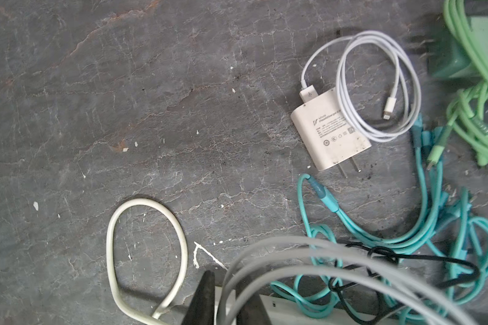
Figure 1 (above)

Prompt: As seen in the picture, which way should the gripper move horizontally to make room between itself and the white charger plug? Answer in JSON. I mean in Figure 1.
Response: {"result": "left"}

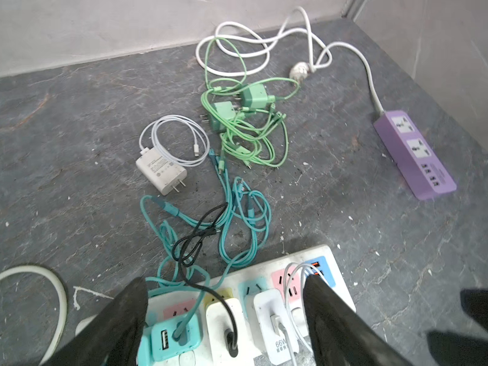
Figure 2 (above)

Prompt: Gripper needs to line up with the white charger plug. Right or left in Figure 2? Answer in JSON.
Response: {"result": "left"}

